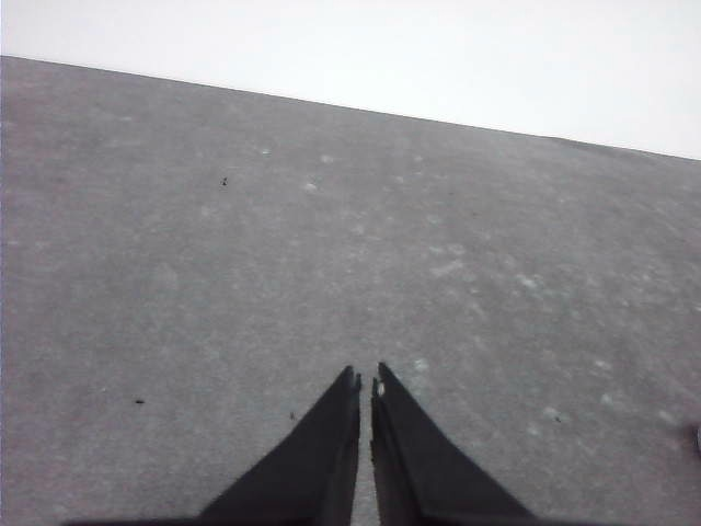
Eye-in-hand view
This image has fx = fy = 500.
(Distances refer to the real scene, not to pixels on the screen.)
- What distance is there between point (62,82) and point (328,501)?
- ~26.4 inches
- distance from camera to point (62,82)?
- ~23.2 inches
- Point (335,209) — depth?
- ~17.6 inches
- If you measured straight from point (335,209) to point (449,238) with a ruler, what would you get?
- ~4.1 inches
